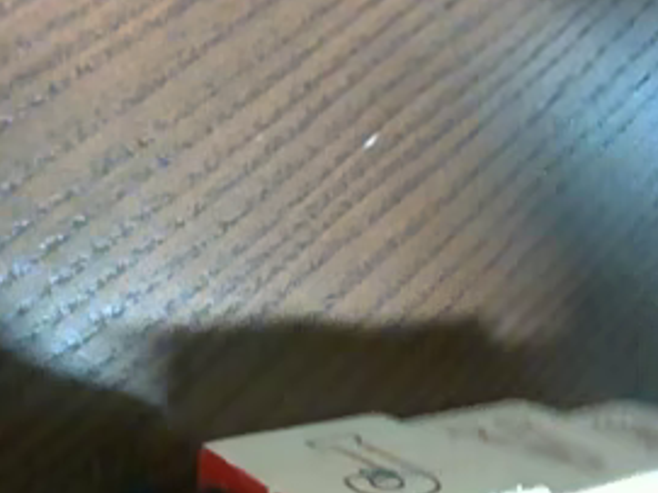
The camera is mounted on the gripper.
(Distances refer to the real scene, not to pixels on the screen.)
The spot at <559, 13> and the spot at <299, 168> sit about 2.3 inches from each other.
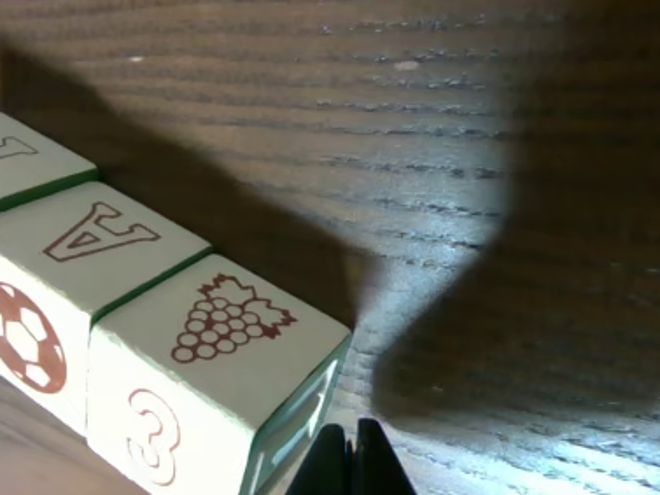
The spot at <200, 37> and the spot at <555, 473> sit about 3.5 inches from each other.
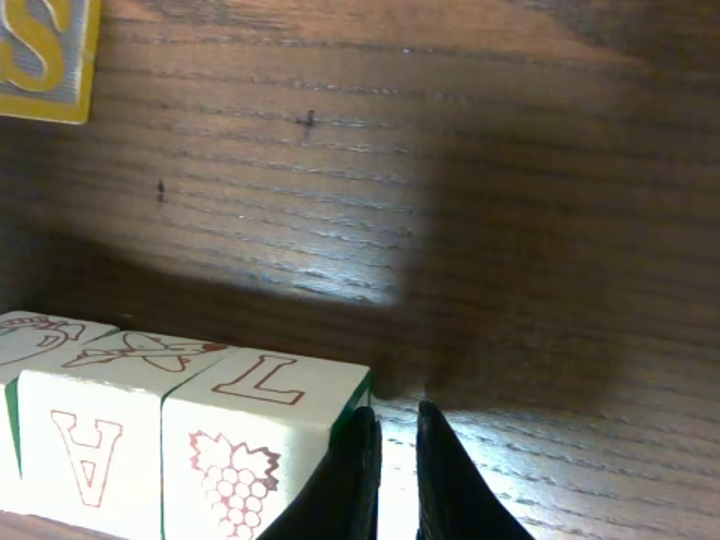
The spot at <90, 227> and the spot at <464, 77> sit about 3.6 inches from each other.
